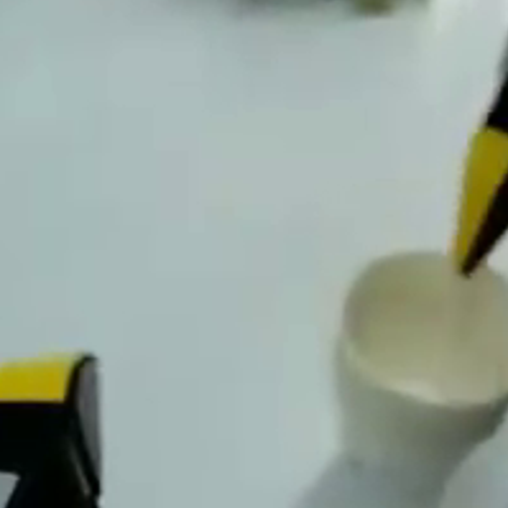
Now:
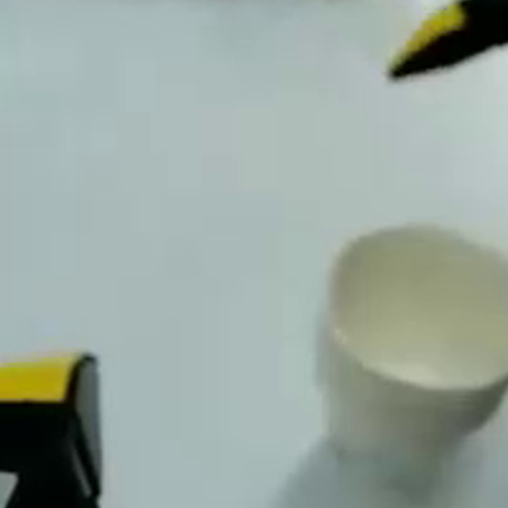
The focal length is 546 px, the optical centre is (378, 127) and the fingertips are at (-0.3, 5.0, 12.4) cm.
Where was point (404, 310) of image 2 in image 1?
[414, 329]
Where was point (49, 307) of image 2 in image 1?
[60, 319]
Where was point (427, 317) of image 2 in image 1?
[436, 336]
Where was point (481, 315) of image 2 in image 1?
[487, 333]
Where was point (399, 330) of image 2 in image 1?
[409, 348]
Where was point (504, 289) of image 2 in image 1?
out of view
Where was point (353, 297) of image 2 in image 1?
[366, 318]
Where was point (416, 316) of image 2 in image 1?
[426, 335]
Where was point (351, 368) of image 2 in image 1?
[362, 386]
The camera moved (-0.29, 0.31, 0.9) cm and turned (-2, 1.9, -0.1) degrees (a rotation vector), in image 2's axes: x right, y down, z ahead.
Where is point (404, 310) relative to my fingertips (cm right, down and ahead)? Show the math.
Same point in image 1: (414, 329)
Lens distortion: too large to triangulate
Depth by eye ≈ 17.8 cm
Right of the camera ≈ 0.9 cm
Down from the camera ≈ 6.2 cm
Offset = (right, down, depth) - fingertips = (0.9, 6.2, 17.8) - (-0.3, 5.0, 12.4) = (1.2, 1.2, 5.4) cm
Between the fingers? no
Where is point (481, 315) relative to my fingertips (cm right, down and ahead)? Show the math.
Same point in image 1: (487, 333)
Lens distortion: too large to triangulate
Depth by eye ≈ 18.0 cm
Right of the camera ≈ 3.6 cm
Down from the camera ≈ 6.6 cm
Offset = (right, down, depth) - fingertips = (3.6, 6.6, 18.0) - (-0.3, 5.0, 12.4) = (3.9, 1.6, 5.6) cm
Between the fingers? no
